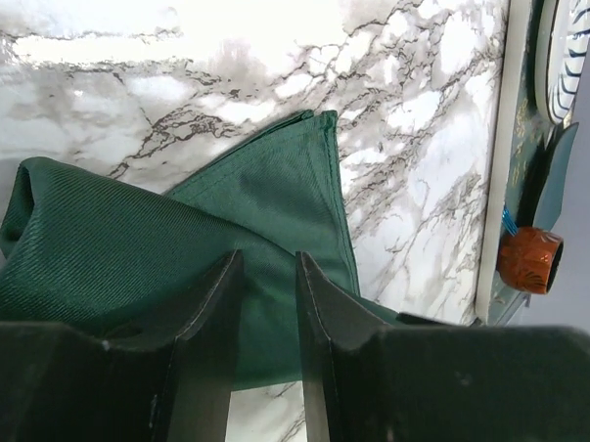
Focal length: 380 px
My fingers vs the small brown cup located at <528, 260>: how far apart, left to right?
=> right by 28.8 cm
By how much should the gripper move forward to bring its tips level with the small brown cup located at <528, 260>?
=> roughly 15.6 cm
